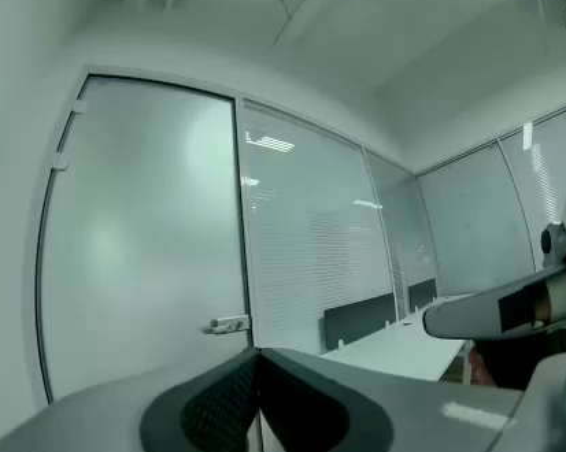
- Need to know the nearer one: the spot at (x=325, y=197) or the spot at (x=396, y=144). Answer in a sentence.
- The spot at (x=325, y=197) and the spot at (x=396, y=144) differ in depth, and the closer of them is the spot at (x=325, y=197).
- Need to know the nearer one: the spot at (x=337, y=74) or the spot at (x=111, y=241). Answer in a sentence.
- The spot at (x=337, y=74) and the spot at (x=111, y=241) differ in depth, and the closer of them is the spot at (x=111, y=241).
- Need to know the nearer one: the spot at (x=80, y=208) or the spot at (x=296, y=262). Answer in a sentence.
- The spot at (x=80, y=208) and the spot at (x=296, y=262) differ in depth, and the closer of them is the spot at (x=80, y=208).
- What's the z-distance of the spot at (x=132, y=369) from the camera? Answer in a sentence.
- From where the picture was taken, the spot at (x=132, y=369) is about 524 millimetres away.
